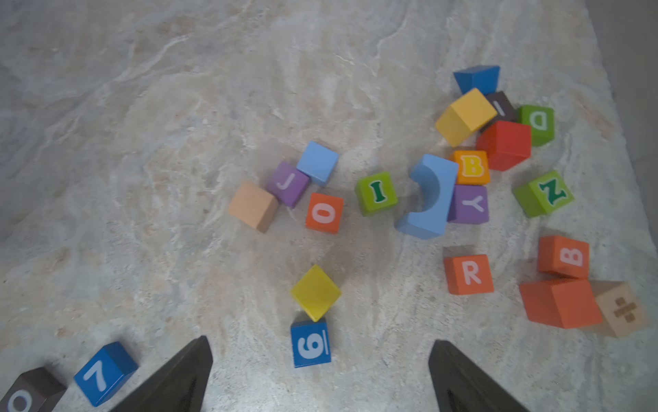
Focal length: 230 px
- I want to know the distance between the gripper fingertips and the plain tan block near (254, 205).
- ~12.6cm
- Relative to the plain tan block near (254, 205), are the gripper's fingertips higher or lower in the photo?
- lower
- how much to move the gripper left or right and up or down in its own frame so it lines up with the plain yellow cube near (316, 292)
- left by 0.3cm, down by 4.0cm
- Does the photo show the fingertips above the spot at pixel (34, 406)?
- yes
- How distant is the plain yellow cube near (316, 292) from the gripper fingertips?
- ~8.4cm
